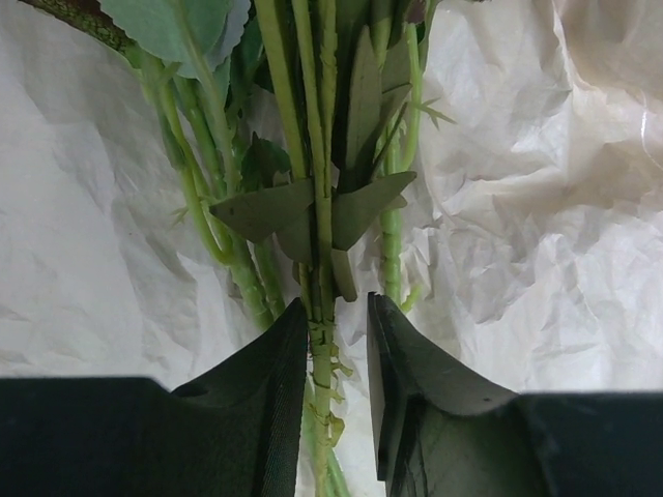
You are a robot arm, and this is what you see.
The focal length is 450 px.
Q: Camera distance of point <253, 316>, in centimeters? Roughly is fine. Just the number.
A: 15
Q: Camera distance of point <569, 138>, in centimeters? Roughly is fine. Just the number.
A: 17
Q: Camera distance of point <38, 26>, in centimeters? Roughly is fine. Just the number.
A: 11
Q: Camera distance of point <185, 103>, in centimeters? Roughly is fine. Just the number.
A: 10
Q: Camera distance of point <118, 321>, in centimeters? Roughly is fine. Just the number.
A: 14
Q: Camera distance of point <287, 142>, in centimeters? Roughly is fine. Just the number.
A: 10
